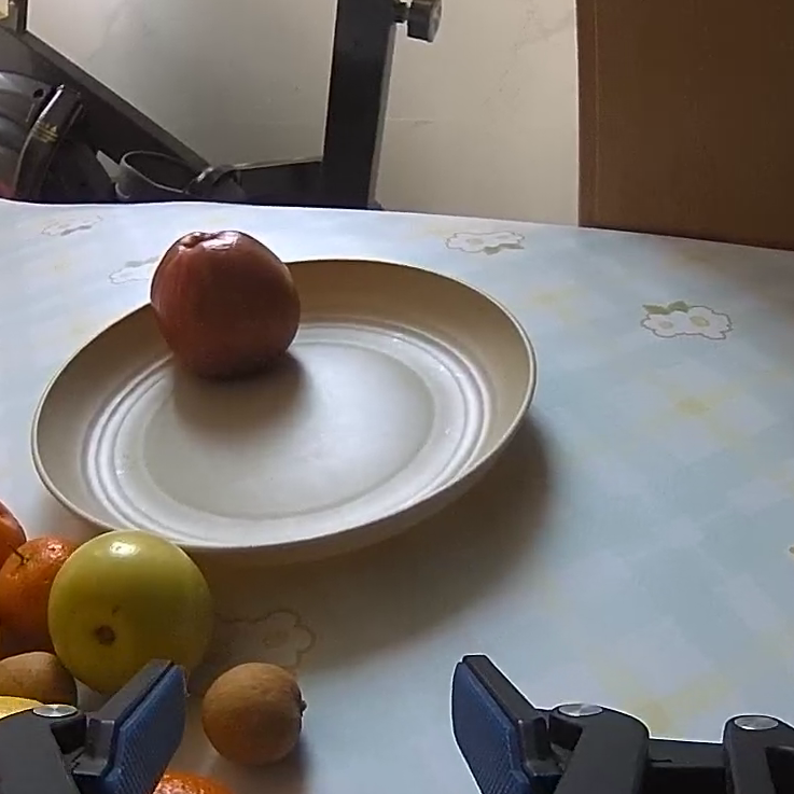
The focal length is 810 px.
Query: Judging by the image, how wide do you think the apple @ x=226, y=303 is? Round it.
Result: approximately 0.06 m
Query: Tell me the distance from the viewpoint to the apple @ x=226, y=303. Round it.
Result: approximately 0.32 m
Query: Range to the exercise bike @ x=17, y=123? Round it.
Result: approximately 0.94 m
